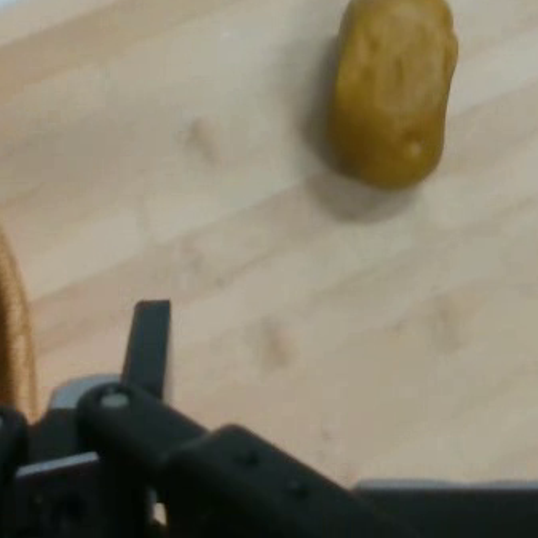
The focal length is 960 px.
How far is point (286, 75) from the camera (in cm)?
47.3
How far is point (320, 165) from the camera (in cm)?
45.9
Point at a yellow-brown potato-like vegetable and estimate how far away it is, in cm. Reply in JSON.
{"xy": [399, 43], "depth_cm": 42.7}
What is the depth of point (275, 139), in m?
0.46
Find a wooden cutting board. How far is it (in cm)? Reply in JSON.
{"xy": [133, 109], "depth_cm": 46.5}
